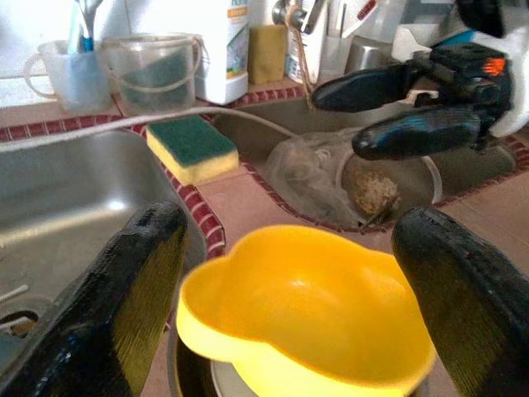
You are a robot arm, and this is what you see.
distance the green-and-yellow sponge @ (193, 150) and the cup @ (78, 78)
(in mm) about 198 mm
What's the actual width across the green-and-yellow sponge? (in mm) about 73 mm
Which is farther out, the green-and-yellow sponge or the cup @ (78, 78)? the cup
